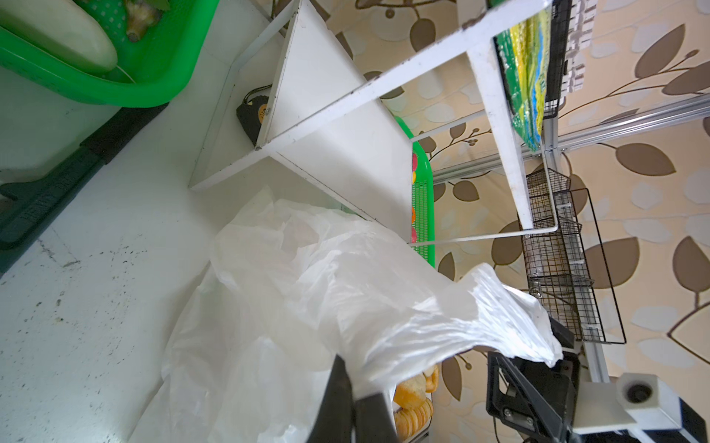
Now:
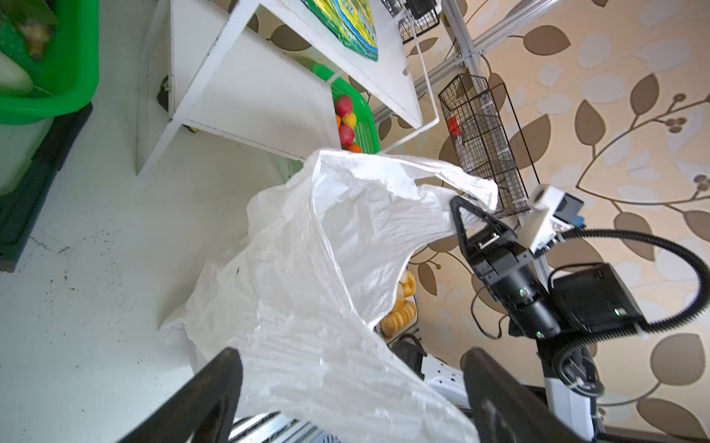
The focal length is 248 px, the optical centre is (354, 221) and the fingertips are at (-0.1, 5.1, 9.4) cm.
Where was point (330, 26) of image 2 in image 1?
[514, 98]
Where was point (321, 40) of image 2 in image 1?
[501, 114]
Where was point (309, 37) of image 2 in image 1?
[492, 107]
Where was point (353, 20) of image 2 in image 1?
[539, 99]
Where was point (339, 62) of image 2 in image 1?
[501, 144]
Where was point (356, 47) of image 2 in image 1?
[524, 131]
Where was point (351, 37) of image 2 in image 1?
[526, 118]
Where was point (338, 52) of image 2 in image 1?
[509, 133]
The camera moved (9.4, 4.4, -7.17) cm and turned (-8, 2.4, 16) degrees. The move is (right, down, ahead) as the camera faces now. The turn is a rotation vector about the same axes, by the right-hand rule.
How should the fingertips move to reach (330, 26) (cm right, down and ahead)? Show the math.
Same point in image 1: (514, 98)
Lens distortion: small
With the camera's turn undone = (514, 98) rotated by (8, -2.4, -16) degrees = (467, 13)
Parallax in x = 467 - 330 = 137 px
Pixels from centre = 467 - 354 = 113 px
Depth = (focal length · move right - pixels from centre · move ahead) / parallax = (248 · 9.4 - 113 · (-7.17)) / 137 = (2331.2 - (-810.21)) / 137 = 3141.41 / 137 = 22.9 cm
Right of the camera ≈ -2.3 cm
Down from the camera ≈ -16.9 cm
Offset = (right, down, depth) - fingertips = (-2.3, -16.9, 22.9) - (-0.1, 5.1, 9.4) = (-2.2, -22.0, 13.5) cm
If I closed now, would that point be between the fingertips? no
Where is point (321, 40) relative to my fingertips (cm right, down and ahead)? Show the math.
Same point in image 1: (501, 114)
Lens distortion: small
With the camera's turn undone = (501, 114) rotated by (8, -2.4, -16) degrees = (457, 35)
Parallax in x = 457 - 321 = 136 px
Pixels from centre = 457 - 354 = 103 px
Depth = (focal length · move right - pixels from centre · move ahead) / parallax = (248 · 9.4 - 103 · (-7.17)) / 136 = (2331.2 - (-738.51)) / 136 = 3069.71 / 136 = 22.6 cm
Right of the camera ≈ -3.0 cm
Down from the camera ≈ -15.5 cm
Offset = (right, down, depth) - fingertips = (-3.0, -15.5, 22.6) - (-0.1, 5.1, 9.4) = (-2.9, -20.6, 13.2) cm
If I closed now, would that point be between the fingertips? no
